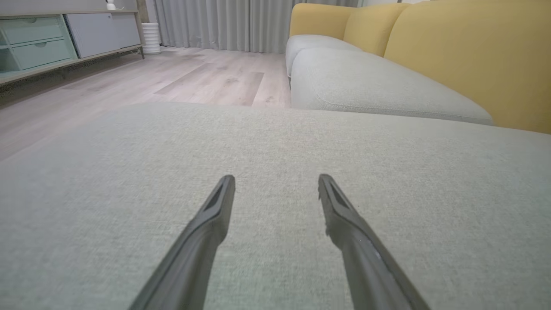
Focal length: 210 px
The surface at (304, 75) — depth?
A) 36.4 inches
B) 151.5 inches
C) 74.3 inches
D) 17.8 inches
A)
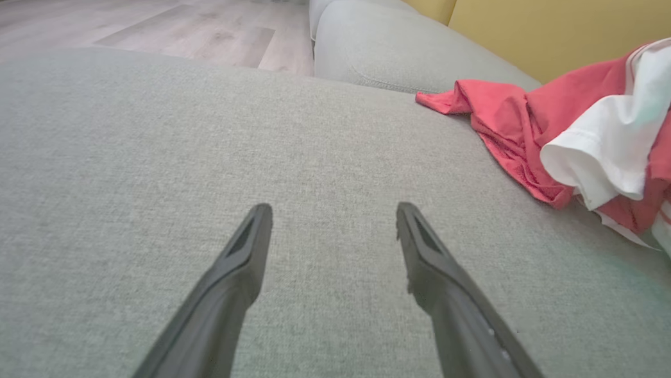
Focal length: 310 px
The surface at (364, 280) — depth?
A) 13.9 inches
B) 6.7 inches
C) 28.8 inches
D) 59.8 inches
B)
